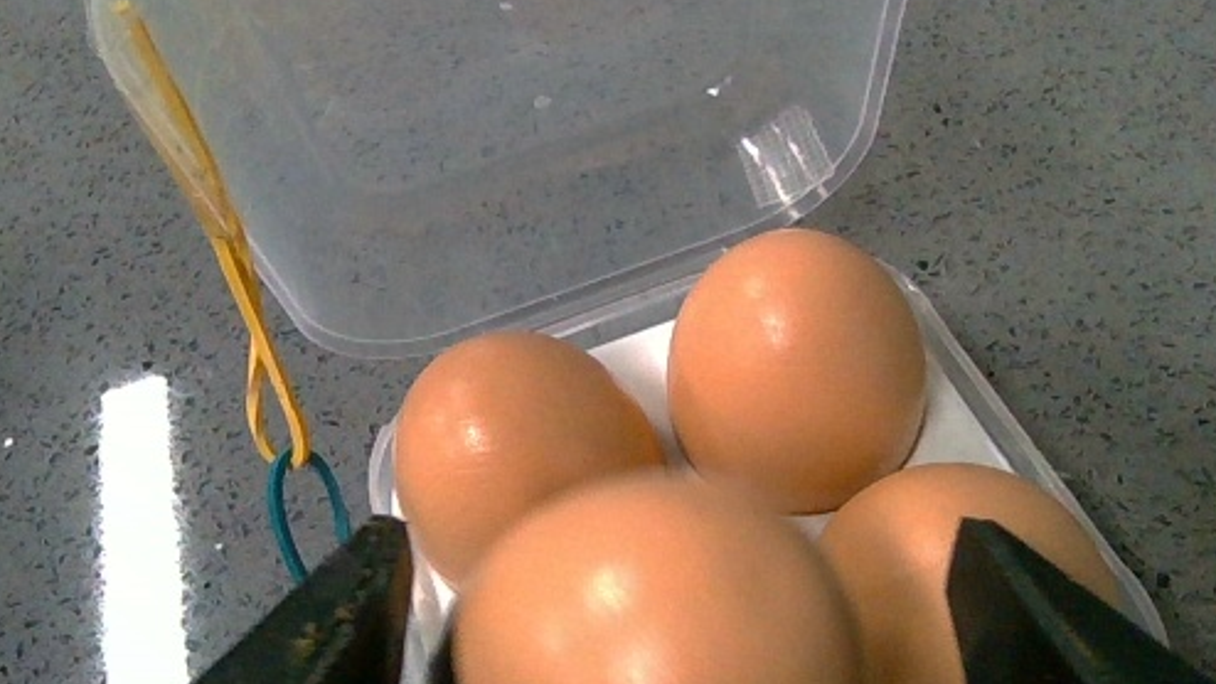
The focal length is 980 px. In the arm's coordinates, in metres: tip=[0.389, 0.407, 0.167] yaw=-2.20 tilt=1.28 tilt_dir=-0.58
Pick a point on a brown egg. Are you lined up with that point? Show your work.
Brown egg: pixel (798, 370)
Spot straight below the gripper: (662, 546)
Error right in the image ≈ 0.020 m
Error up in the image ≈ 0.042 m
Image right, in the arm's axes = (cos(yaw), sin(yaw)) = (cos(-2.20), sin(-2.20)) = (-0.589, -0.808)
Image up, in the arm's axes = (-sin(yaw), cos(yaw)) = (0.808, -0.589)
Move = error right × image right + error up × image up = 0.020 × (-0.589, -0.808) + 0.042 × (0.808, -0.589) = (0.022, -0.041) m
New position = tip + move = (0.389, 0.407) + (0.022, -0.041) = (0.411, 0.366) m
Length of the move = √(0.022² + (-0.041)²) = 0.047 m
Lined up (within 0.02 m)? 0.047 ≥ 0.02, so no
